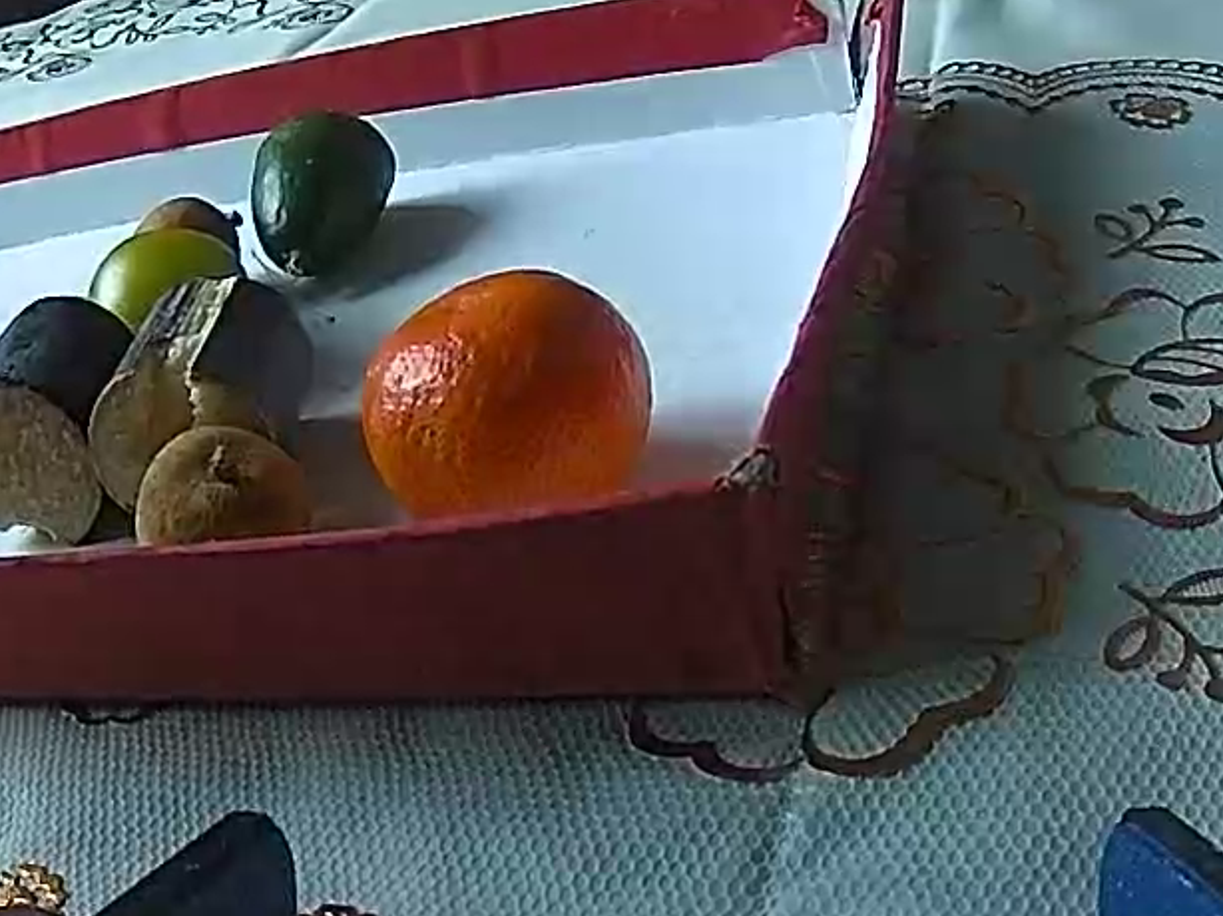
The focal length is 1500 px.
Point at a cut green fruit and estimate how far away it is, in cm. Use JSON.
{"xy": [319, 180], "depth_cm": 31.0}
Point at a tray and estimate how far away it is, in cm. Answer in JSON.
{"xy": [686, 154], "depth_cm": 32.9}
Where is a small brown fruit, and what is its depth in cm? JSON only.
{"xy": [210, 486], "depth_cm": 21.8}
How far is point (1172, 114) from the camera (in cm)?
31.2
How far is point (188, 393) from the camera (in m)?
0.235
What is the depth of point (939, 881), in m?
0.164
